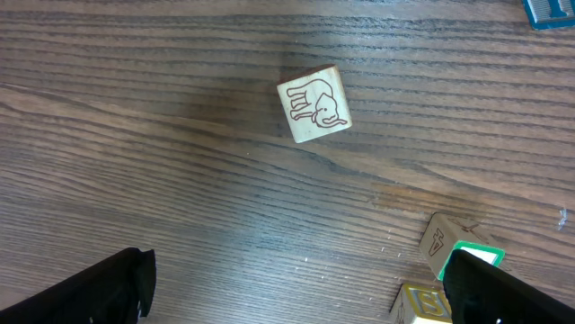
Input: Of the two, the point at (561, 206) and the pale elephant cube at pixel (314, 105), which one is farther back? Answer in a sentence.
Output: The point at (561, 206) is more distant.
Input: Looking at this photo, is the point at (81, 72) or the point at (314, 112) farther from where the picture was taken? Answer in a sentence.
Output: It's the point at (81, 72).
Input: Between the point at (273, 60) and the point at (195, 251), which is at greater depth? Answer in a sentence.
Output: The point at (195, 251) is farther.
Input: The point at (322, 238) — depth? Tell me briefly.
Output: 20.0 cm from the camera.
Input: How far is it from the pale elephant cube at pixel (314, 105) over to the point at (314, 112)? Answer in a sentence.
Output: My estimate is 0.3 cm.
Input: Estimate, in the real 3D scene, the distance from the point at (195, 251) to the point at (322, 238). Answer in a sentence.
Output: That's roughly 9.0 cm.
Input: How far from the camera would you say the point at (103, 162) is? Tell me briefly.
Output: Somewhere near 18.6 cm.
